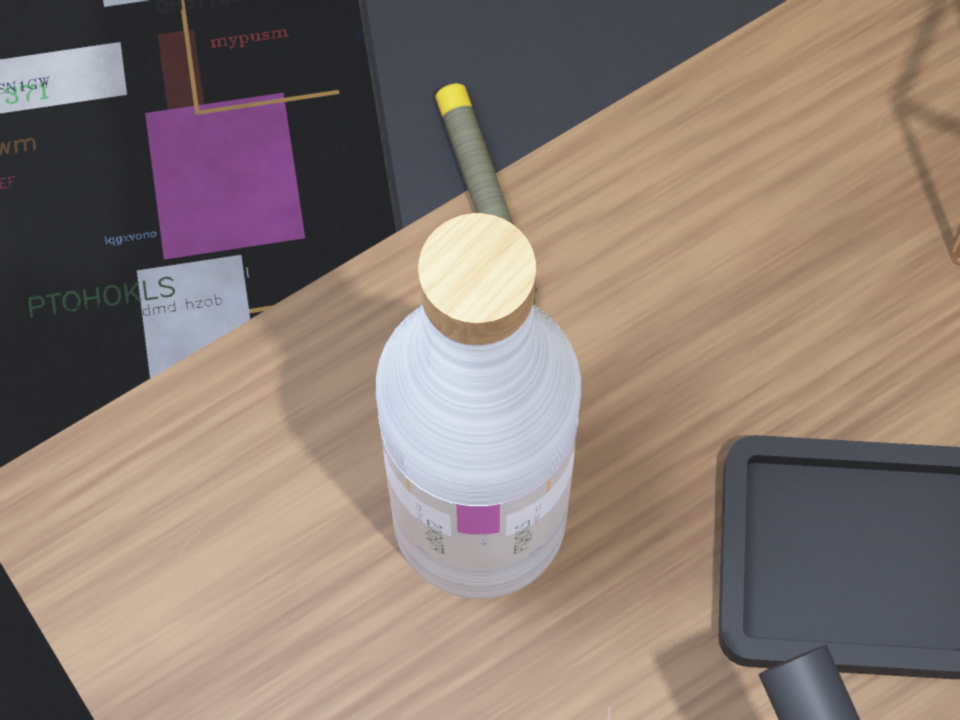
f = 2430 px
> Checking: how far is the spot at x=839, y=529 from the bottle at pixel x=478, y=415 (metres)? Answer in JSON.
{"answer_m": 0.206}
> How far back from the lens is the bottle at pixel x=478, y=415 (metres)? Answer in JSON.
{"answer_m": 0.672}
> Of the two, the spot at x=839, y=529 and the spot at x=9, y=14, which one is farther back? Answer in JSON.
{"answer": "spot at x=9, y=14"}
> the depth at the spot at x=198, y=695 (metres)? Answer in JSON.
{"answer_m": 0.817}
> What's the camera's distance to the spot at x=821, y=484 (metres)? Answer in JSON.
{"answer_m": 0.837}
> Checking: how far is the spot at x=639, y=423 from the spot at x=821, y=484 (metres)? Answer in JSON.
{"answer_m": 0.066}
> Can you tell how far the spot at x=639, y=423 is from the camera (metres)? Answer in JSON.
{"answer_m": 0.848}
